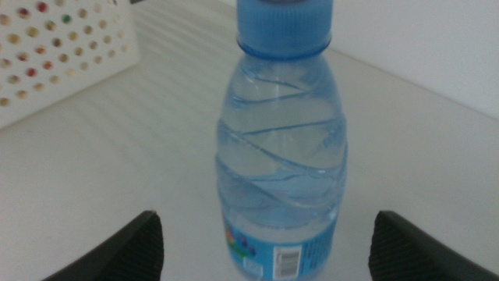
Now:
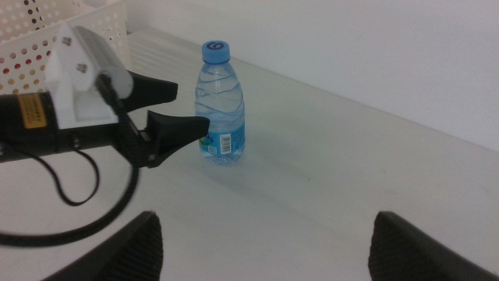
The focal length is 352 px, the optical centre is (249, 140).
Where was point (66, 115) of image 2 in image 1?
moved
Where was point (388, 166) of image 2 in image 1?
out of view
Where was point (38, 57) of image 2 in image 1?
out of view
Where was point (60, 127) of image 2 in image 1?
moved
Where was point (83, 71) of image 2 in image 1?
moved
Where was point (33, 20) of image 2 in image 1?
out of view
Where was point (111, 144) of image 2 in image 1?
moved
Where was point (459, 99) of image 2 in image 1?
out of view
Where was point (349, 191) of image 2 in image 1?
out of view
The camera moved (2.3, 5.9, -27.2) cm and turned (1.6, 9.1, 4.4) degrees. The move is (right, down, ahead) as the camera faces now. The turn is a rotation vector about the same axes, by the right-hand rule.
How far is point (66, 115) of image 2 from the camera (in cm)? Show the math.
In image 1: it moved, so can't triangulate
Estimated depth ≈ 29.4 cm
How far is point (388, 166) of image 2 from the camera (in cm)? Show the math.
In image 1: out of view, so can't triangulate
Estimated depth ≈ 50.1 cm
